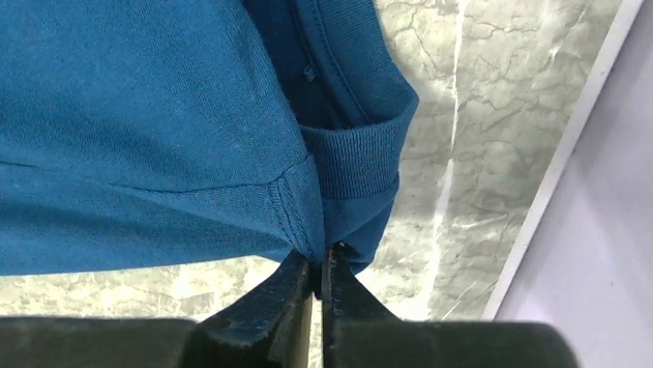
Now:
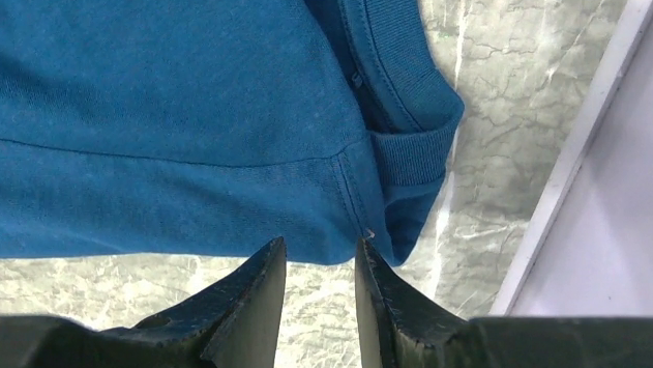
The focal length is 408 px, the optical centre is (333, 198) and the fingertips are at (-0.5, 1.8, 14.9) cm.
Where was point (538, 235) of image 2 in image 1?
[536, 222]
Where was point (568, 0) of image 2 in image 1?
out of view
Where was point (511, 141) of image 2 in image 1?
[512, 125]
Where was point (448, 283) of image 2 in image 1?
[447, 275]
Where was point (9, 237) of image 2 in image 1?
out of view
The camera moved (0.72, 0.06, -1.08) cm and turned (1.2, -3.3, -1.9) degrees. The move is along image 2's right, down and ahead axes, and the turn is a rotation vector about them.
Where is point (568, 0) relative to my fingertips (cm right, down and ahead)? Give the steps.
Match in image 1: out of view, so can't triangulate
Depth ≈ 13.9 cm
Right of the camera = (x - centre x) · depth / focal length = (568 - 333) · 13.9 / 408 = 8.0 cm
Down from the camera = (y - centre y) · depth / focal length = (0 - 198) · 13.9 / 408 = -6.7 cm
Offset = (right, down, depth) - fingertips = (8.0, -6.7, 13.9) - (-0.5, 1.8, 14.9) = (8.5, -8.5, -1.0) cm
Would the fingertips close on that exact spot? no
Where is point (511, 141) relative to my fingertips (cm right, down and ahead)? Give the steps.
Match in image 1: (512, 125)
Lens distortion: small
Corrected for the turn = (512, 125) rotated by (-1.2, 3.3, 1.9) degrees = (542, 138)
Parallax in x = 542 - 511 = 31 px
Pixels from centre = 542 - 333 = 209 px
Depth = (focal length · move right - pixels from centre · move ahead) / parallax = (408 · 0.72 - 209 · (-1.08)) / 31 = (293.76 - (-225.72)) / 31 = 519.48 / 31 = 16.8 cm
Right of the camera = (x - centre x) · depth / focal length = (511 - 333) · 16.8 / 408 = 7.3 cm
Down from the camera = (y - centre y) · depth / focal length = (141 - 198) · 16.8 / 408 = -2.3 cm
Offset = (right, down, depth) - fingertips = (7.3, -2.3, 16.8) - (-0.5, 1.8, 14.9) = (7.8, -4.1, 1.9) cm
Would the fingertips close on that exact spot? no
